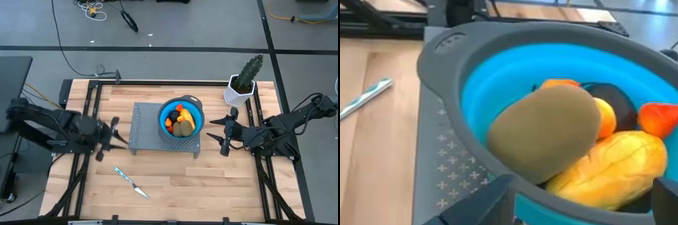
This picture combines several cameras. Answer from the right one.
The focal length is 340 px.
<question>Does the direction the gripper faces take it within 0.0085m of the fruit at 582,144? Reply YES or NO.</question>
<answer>NO</answer>
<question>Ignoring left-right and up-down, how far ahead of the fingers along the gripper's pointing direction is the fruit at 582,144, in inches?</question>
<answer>about 3.3in</answer>
